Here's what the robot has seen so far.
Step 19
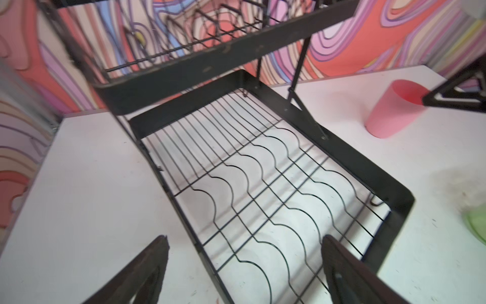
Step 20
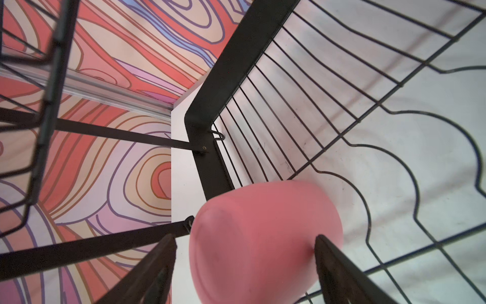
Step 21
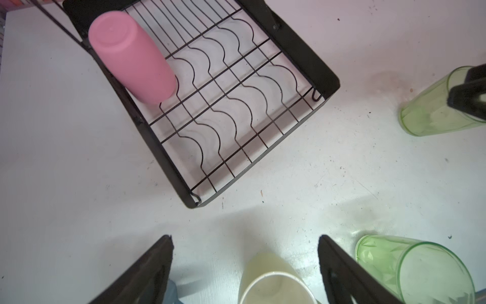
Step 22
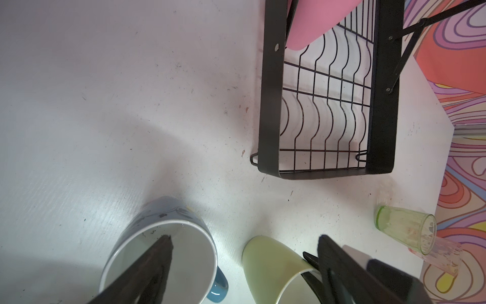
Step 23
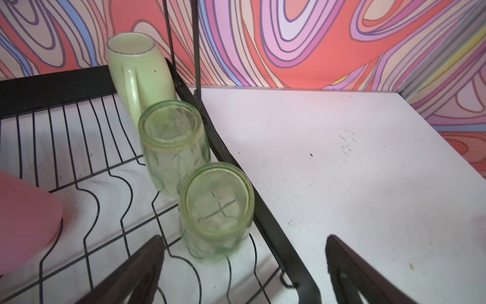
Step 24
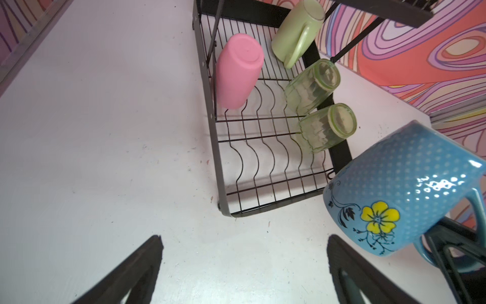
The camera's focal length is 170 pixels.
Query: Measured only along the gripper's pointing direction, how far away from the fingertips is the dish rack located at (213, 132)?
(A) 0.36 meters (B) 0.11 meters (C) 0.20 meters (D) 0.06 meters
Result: (C)
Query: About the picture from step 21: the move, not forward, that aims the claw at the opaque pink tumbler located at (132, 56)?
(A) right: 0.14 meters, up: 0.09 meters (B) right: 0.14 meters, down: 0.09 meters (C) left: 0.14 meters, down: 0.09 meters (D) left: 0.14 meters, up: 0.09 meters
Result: (D)
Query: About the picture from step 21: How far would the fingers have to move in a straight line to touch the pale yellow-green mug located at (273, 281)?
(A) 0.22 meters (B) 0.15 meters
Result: (A)
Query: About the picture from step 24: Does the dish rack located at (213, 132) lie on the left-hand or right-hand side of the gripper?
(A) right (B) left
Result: (B)
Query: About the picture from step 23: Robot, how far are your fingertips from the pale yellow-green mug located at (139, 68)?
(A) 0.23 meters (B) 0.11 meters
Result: (A)
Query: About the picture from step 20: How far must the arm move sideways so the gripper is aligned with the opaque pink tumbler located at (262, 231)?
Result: right: 0.01 meters
